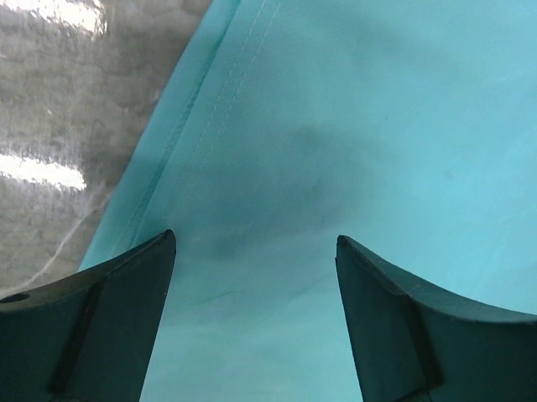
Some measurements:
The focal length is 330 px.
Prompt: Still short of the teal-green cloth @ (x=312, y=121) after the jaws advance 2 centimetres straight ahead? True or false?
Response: true

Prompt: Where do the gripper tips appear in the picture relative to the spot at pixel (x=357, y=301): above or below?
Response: above

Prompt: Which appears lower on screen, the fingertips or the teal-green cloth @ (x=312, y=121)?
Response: the fingertips

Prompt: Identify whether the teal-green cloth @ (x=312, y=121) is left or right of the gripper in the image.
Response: right

